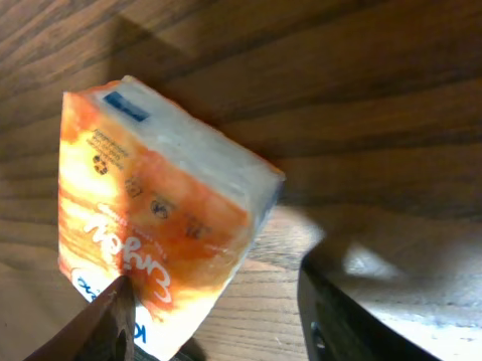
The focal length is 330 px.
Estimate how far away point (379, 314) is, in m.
0.088
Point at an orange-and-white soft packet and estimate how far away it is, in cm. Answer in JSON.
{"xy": [168, 191], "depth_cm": 7.3}
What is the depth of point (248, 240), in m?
0.073
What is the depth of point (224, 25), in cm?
7.4
